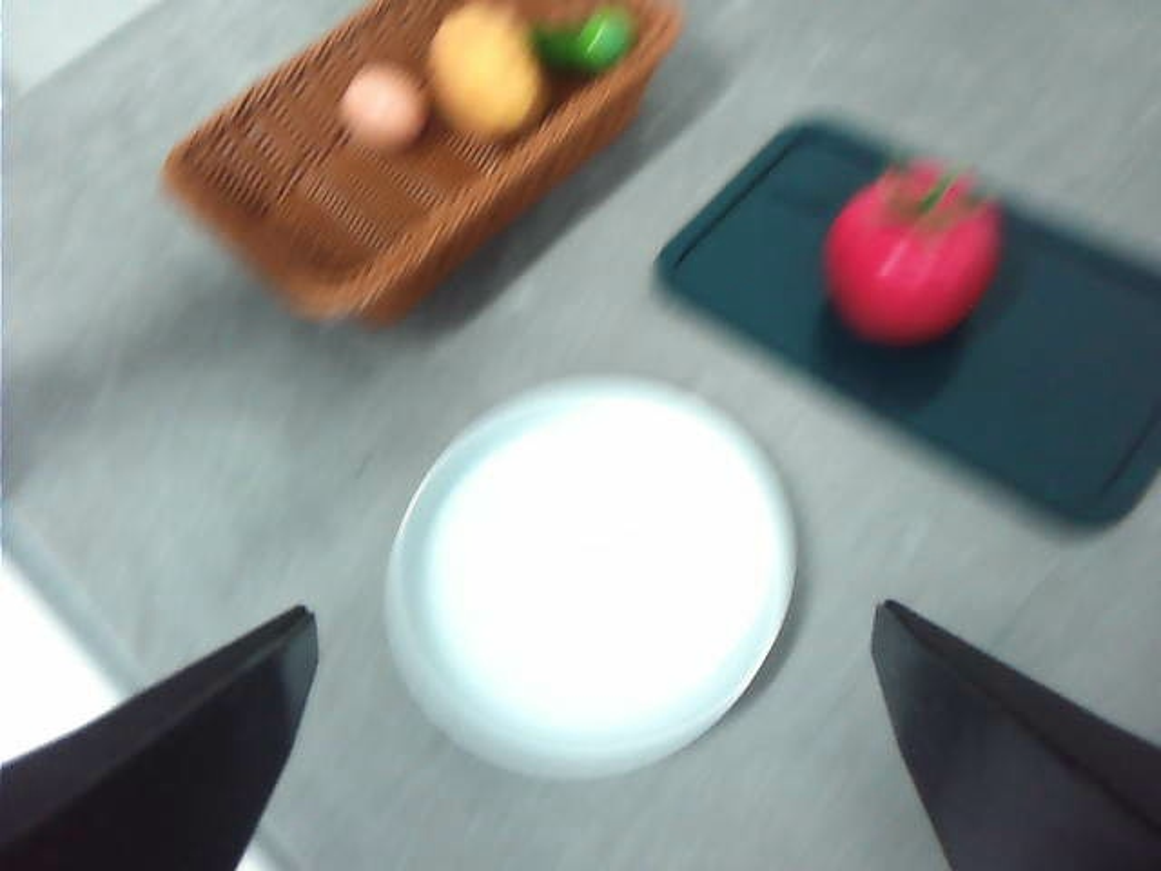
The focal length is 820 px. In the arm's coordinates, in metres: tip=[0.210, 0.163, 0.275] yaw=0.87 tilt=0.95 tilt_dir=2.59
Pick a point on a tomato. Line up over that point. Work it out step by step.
Tomato: at (911, 251)
Going straight down, the gripper lands at: (715, 836)
Gap right in the image ≈ 0.109 m
Gap up in the image ≈ 0.229 m
Image right, in the arm's axes = (cos(yaw), sin(yaw)) = (cos(0.87), sin(0.87)) = (0.645, 0.764)
Image up, in the arm's axes = (-sin(yaw), cos(yaw)) = (-0.764, 0.645)
Move = gap right × image right + gap up × image up = 0.109 × (0.645, 0.764) + 0.229 × (-0.764, 0.645) = (-0.105, 0.231) m
Target = tip + move = (0.210, 0.163) + (-0.105, 0.231) = (0.105, 0.394) m
Distance to move = √((-0.105)² + 0.231²) = 0.254 m
Already lined up (within 0.02 m)? 0.254 ≥ 0.02, so no
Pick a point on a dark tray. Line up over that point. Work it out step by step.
Dark tray: at (1071, 418)
Going straight down, the gripper lands at: (715, 836)
Gap right in the image ≈ 0.179 m
Gap up in the image ≈ 0.175 m
Image right, in the arm's axes = (cos(yaw), sin(yaw)) = (cos(0.87), sin(0.87)) = (0.645, 0.764)
Image up, in the arm's axes = (-sin(yaw), cos(yaw)) = (-0.764, 0.645)
Move = gap right × image right + gap up × image up = 0.179 × (0.645, 0.764) + 0.175 × (-0.764, 0.645) = (-0.018, 0.250) m
Target = tip + move = (0.210, 0.163) + (-0.018, 0.250) = (0.192, 0.413) m
Distance to move = √((-0.018)² + 0.250²) = 0.251 m
Already lined up (within 0.02 m)? 0.251 ≥ 0.02, so no
